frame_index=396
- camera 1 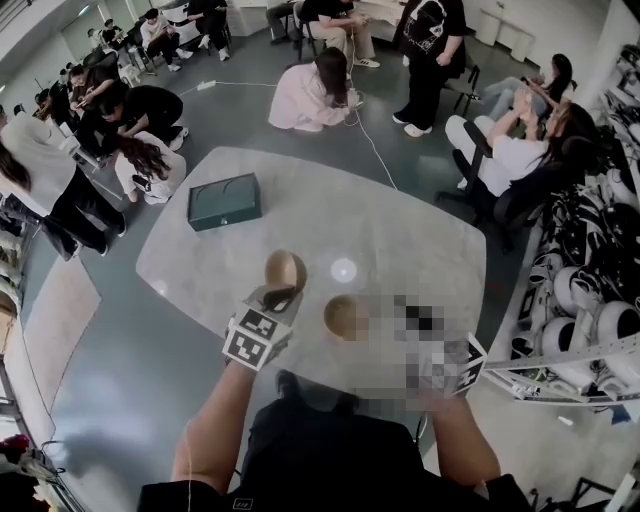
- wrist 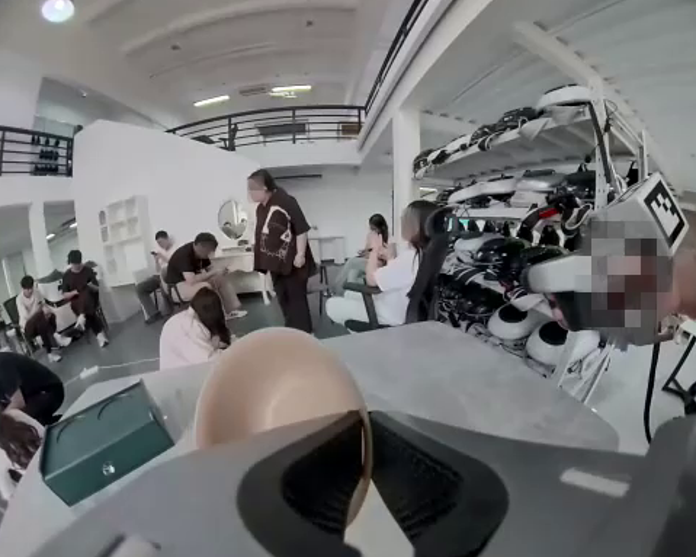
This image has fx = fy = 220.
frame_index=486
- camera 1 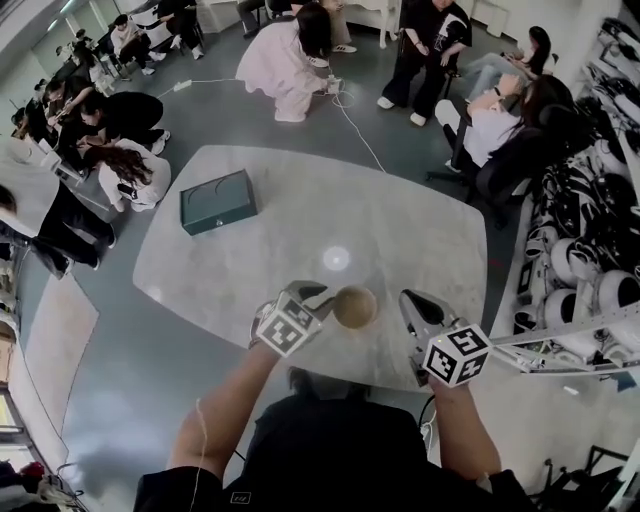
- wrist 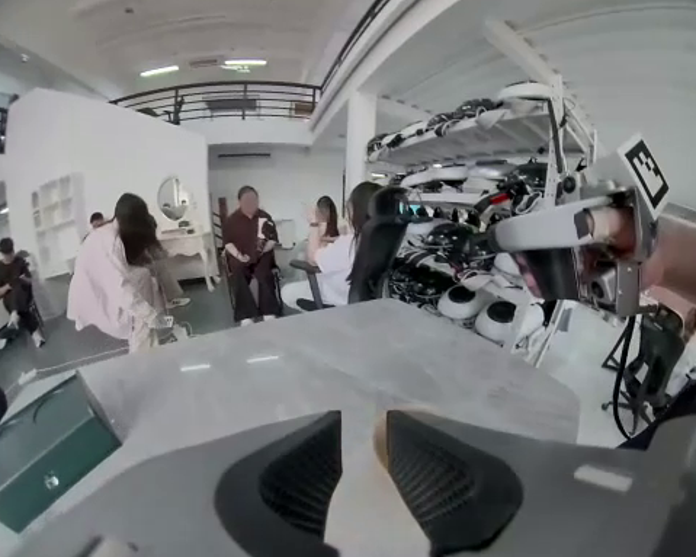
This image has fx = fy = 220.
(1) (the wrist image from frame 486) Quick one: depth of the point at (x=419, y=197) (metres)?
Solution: 1.49 meters.
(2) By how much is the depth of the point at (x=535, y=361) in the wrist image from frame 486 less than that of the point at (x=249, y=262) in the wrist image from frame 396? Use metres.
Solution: 1.86 meters.
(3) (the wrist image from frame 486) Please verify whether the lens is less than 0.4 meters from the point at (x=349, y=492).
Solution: Yes.
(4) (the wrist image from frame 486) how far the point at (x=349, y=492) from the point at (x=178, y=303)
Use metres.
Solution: 2.95 meters.
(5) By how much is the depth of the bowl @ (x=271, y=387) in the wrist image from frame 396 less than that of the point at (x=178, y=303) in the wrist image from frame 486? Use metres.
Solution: 2.18 meters.
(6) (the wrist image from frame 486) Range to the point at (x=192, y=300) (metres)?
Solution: 2.49 meters.
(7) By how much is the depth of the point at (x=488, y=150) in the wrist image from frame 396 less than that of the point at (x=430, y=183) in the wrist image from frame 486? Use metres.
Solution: 0.32 meters.
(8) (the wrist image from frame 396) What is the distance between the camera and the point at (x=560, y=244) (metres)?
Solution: 1.16 meters.
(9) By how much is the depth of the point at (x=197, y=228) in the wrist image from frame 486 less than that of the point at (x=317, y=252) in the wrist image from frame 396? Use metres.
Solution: 2.80 meters.
